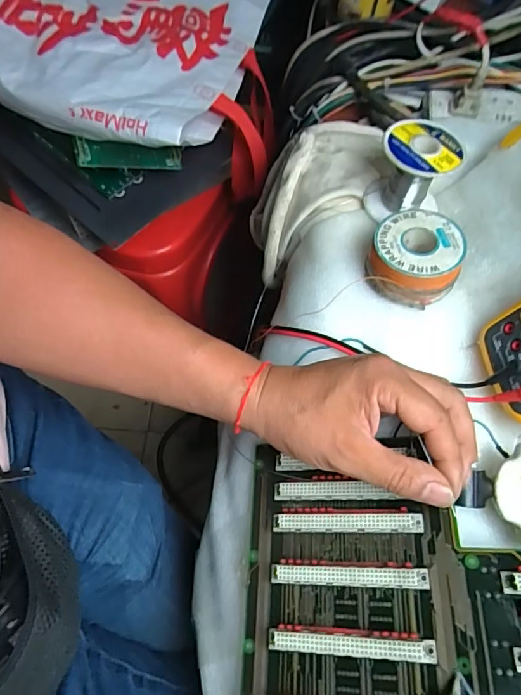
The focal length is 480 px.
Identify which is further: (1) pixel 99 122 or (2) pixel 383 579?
(1) pixel 99 122

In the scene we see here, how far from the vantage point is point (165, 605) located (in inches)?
16.31

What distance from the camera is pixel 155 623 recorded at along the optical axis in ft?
1.356

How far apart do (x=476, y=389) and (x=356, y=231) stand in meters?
0.166

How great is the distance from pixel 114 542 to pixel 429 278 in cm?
32.8

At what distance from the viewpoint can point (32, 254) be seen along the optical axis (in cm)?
29.2

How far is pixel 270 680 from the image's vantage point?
11.05 inches

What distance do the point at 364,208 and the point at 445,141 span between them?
83 millimetres

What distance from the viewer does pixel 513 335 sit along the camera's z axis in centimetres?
33.3

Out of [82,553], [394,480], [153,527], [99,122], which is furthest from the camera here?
[99,122]

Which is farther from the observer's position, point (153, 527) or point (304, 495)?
point (153, 527)

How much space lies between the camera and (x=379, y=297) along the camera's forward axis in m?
0.382

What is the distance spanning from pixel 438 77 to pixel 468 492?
40.7 centimetres

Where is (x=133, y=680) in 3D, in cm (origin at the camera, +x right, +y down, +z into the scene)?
(-9.6, 25.2, 36.4)

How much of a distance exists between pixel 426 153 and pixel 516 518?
271 mm

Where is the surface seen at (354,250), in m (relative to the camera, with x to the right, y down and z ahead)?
(0.079, -0.081, 0.403)

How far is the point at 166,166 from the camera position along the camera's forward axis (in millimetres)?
578

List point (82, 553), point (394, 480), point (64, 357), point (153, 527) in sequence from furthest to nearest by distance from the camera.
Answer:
point (153, 527) > point (82, 553) > point (64, 357) > point (394, 480)

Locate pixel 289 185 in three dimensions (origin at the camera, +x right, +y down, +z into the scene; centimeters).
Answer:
(2.8, -15.6, 46.2)

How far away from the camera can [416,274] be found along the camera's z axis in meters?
0.354

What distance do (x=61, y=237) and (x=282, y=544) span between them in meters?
0.245

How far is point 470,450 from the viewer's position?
11.25 inches
